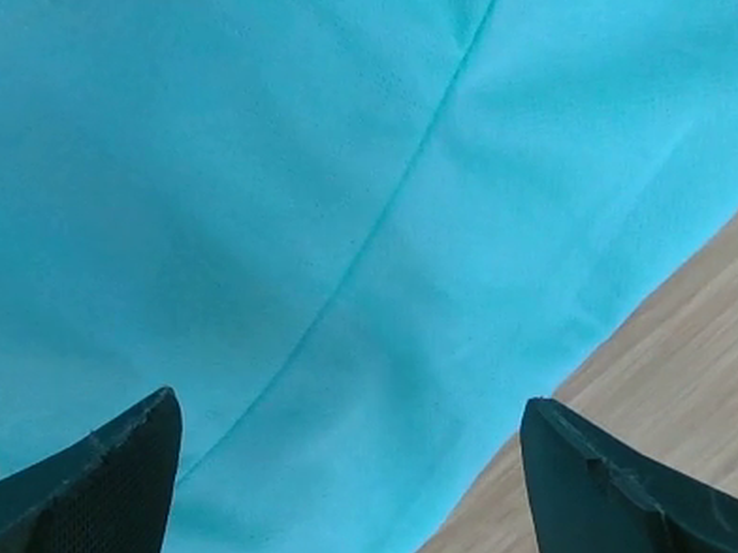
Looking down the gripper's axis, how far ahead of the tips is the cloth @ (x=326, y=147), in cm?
6.1 cm from the fingertips.

